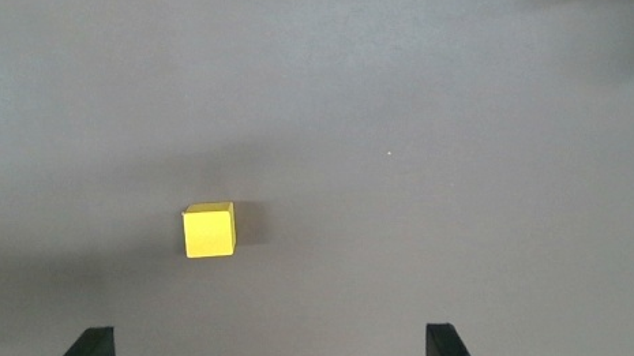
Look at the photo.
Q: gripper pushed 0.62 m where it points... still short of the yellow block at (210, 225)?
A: no
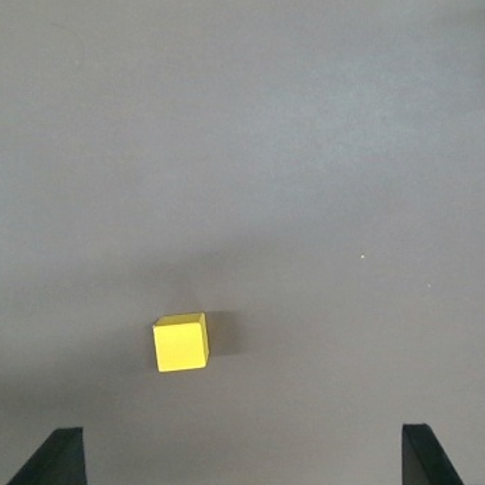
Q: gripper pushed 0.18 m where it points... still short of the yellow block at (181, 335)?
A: yes
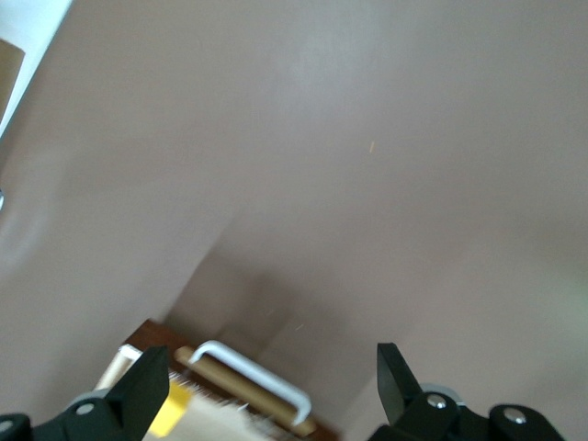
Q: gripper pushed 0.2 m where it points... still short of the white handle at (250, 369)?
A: yes
